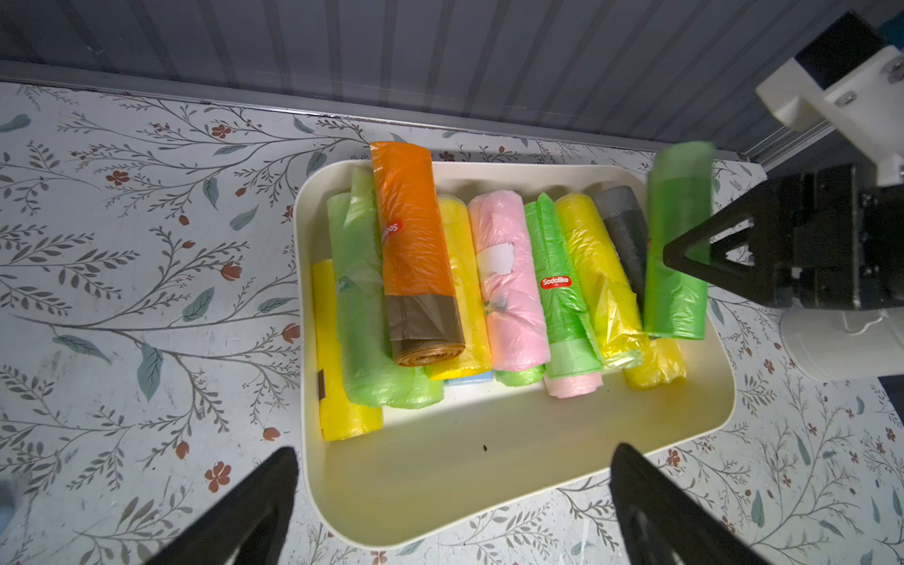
If a scanner bar swept this photo starting at its right side, which would it pass over later, the pink roll @ column 516, row 322 or the green roll @ column 679, row 183?
A) the green roll
B) the pink roll
-> B) the pink roll
On a mirror-reversed display of this view, which side of the green roll @ column 679, row 183 would the pink roll @ column 516, row 322 show up on, right or left?
A) right
B) left
-> A) right
